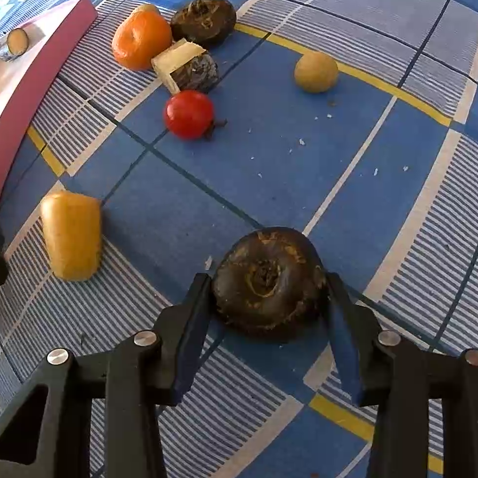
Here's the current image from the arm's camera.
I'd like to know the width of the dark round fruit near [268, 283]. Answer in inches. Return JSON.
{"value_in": 1.7}
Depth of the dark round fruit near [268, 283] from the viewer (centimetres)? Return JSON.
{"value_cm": 10.5}
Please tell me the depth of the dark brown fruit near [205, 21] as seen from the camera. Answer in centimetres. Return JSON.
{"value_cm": 17.0}
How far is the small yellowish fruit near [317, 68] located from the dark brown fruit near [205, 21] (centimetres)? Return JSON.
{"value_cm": 8.4}
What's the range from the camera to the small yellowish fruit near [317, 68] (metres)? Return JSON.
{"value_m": 0.149}
